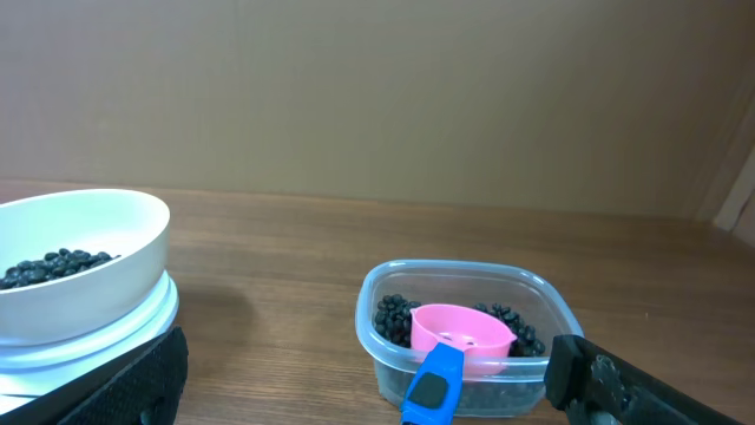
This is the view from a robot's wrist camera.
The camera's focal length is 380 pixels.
1. how far left-right is the pink scoop at (460, 326) relative to the hand
Give it in centimetres. Positive means right.
7.1
2. How far in front of the end effector tip, along its axis, is the pink scoop at (460, 326)? Give it in centimetres.
17.8
3. Compute the distance along the gripper's forward axis from the finger tips to the white bowl at (111, 220). Give it in centimetres.
26.4
4. Give me the side offset to the white bowl at (111, 220), measured from the fingertips. Give it in centimetres. Positive means right.
-26.1
